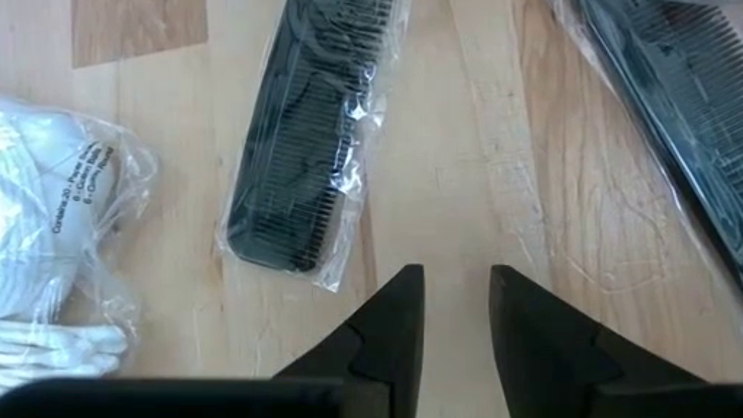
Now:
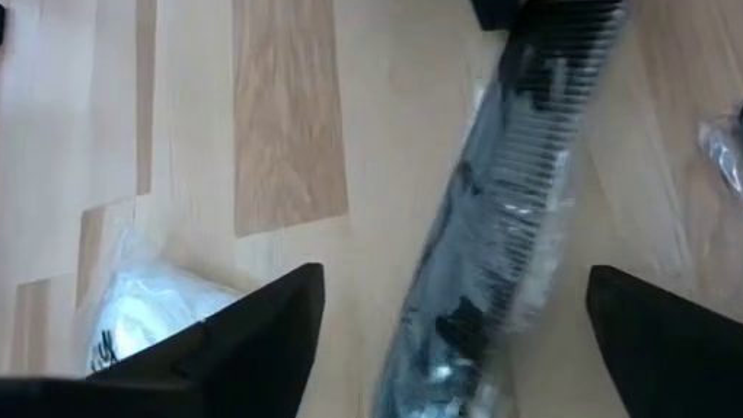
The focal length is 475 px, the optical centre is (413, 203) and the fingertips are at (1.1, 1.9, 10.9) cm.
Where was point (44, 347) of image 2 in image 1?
out of view
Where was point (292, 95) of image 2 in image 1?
out of view
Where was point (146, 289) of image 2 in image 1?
out of view
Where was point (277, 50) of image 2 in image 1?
out of view
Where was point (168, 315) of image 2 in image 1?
out of view
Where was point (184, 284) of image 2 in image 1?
[9, 107]
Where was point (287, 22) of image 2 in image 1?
out of view
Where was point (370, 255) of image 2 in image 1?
[231, 84]
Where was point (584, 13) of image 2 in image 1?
out of view
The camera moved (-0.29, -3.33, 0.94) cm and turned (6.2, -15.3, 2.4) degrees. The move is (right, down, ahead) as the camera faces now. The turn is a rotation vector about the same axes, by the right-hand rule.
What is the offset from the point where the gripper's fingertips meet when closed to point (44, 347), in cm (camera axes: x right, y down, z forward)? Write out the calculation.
Match in image 1: out of view, so can't triangulate
Depth by eye: about 19.9 cm
Right of the camera: about -15.7 cm
Down from the camera: about 6.1 cm
Offset = (right, down, depth) - fingertips = (-15.7, 6.1, 19.9) - (1.1, 1.9, 10.9) = (-16.8, 4.2, 9.0) cm
Between the fingers? no
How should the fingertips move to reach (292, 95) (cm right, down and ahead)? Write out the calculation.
Match in image 1: out of view, so can't triangulate
Depth by eye: about 16.3 cm
Right of the camera = (x - centre x) * depth / focal length = (292 - 413) * 16.3 / 475 = -4.2 cm
Down from the camera = (y - centre y) * depth / focal length = (95 - 203) * 16.3 / 475 = -3.7 cm
Offset = (right, down, depth) - fingertips = (-4.2, -3.7, 16.3) - (1.1, 1.9, 10.9) = (-5.3, -5.6, 5.4) cm
Between the fingers? no
